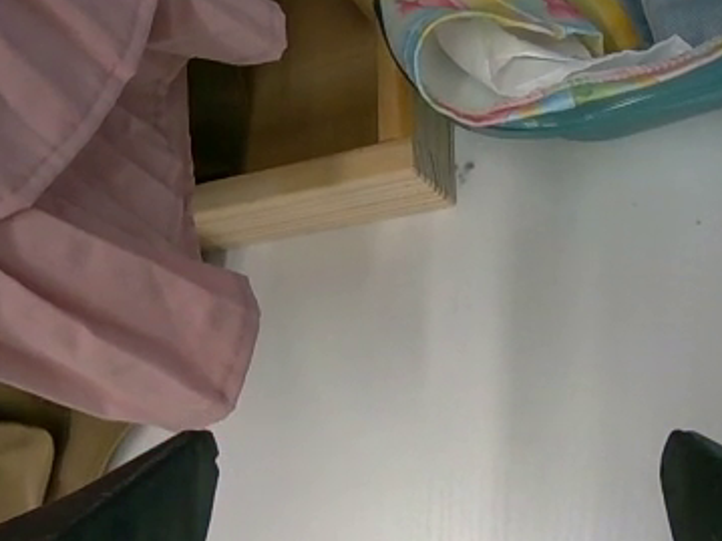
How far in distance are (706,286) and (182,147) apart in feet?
0.715

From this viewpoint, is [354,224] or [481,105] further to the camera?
[354,224]

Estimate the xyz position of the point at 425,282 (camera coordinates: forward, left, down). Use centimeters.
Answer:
(38.4, -3.2, 0.6)

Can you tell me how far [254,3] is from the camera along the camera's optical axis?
0.285 m

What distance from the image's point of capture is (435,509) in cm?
35.2

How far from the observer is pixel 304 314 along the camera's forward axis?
1.350 feet

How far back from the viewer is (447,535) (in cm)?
34.6

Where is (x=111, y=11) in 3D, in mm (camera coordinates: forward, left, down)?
(220, 64, -67)

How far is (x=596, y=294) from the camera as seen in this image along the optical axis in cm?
34.2

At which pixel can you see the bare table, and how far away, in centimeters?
[600, 363], 33.4 centimeters

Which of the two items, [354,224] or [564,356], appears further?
[354,224]

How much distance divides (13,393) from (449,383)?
228mm

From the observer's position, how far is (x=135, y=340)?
21.3 cm

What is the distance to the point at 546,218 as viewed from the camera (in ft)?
1.190

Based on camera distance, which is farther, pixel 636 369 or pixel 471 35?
pixel 636 369

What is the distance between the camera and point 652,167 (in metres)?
0.345

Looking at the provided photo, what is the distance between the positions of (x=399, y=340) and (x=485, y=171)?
0.301 ft

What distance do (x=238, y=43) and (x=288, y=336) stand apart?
0.574 feet
